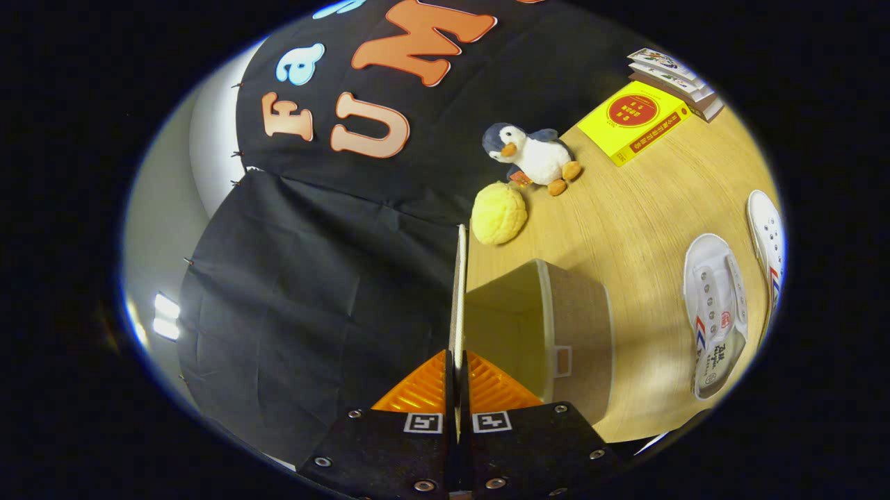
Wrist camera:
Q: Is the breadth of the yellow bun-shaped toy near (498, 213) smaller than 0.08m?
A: No
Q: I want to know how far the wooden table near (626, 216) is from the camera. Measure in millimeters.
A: Approx. 301mm
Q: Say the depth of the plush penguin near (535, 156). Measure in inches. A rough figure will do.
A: Approx. 17in
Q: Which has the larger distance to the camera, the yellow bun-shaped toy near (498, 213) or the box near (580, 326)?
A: The yellow bun-shaped toy
